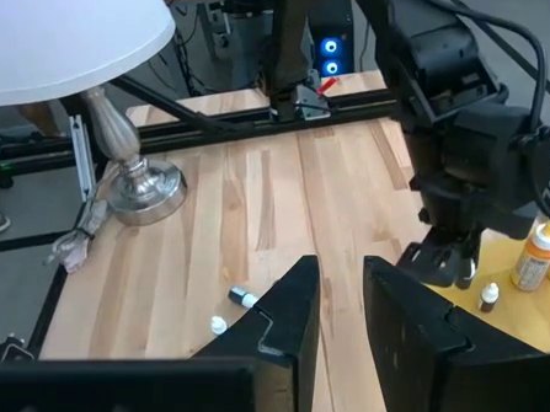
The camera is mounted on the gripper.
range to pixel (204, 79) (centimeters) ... 236.6
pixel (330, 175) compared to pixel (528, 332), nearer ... pixel (528, 332)
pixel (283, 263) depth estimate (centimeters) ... 57.2
